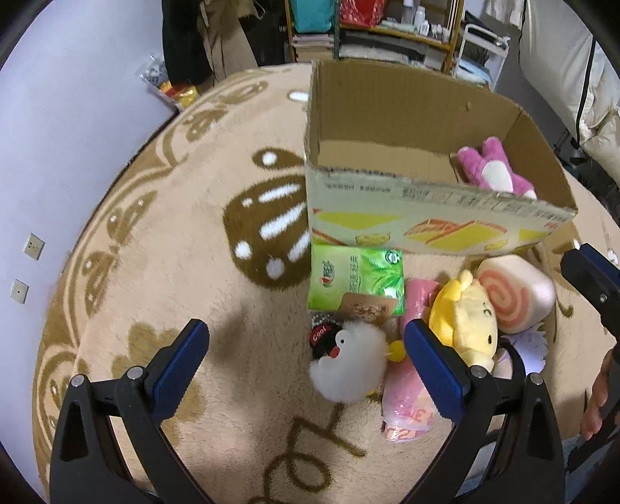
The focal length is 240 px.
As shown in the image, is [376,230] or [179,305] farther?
[179,305]

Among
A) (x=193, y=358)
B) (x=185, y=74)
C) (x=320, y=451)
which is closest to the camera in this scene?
(x=193, y=358)

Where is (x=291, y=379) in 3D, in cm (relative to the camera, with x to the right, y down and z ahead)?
(-1.1, 10.0, 17.0)

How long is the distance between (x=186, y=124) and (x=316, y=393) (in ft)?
1.420

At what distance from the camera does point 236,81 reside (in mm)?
401

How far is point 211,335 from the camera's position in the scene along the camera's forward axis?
0.184m

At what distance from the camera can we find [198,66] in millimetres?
687

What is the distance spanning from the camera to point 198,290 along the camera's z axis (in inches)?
7.93

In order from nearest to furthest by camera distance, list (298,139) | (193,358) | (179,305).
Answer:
(193,358) → (179,305) → (298,139)

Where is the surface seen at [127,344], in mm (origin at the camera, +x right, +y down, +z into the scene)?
(-181, 93, 178)

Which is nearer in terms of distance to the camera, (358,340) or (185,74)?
(358,340)

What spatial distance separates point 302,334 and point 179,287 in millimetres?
123

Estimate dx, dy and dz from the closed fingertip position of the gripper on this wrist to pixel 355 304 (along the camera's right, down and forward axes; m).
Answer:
(0.033, 0.000, 0.025)

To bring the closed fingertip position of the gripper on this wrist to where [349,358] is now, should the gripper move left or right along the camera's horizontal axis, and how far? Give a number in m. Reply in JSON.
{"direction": "right", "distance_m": 0.028}

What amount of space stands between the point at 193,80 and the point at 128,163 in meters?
0.492

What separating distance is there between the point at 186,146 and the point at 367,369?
36.6 centimetres

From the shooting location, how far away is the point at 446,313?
0.134 metres

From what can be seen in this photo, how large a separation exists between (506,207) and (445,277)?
0.098 m

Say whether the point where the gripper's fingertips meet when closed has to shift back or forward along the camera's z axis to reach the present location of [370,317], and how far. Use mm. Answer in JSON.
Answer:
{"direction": "forward", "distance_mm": 31}

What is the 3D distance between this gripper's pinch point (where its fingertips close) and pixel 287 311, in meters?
0.068

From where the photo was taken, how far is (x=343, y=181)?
0.117 metres

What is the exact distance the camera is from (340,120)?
0.228 metres

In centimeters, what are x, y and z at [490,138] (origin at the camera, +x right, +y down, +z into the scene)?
(21.0, -13.1, 18.7)

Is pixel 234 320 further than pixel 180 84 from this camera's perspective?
No

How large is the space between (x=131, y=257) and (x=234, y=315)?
0.145 m

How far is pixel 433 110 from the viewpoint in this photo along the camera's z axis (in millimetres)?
193

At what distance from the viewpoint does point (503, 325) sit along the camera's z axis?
144 mm
